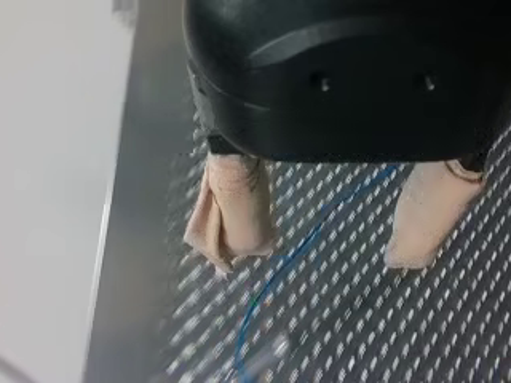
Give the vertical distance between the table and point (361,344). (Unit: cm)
Relative to the table, the height of point (361,344) is 0.0 cm.
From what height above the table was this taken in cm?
The camera is 39.4 cm above the table.
